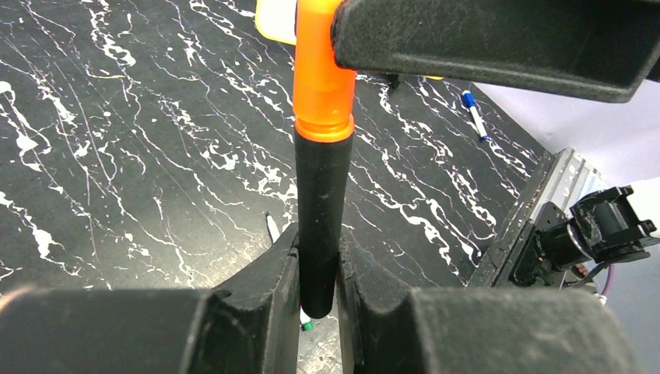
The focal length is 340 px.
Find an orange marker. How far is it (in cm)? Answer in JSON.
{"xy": [324, 82], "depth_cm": 8.2}
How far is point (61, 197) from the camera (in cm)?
32.2
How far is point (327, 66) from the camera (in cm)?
8.0
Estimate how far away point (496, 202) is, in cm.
53.9
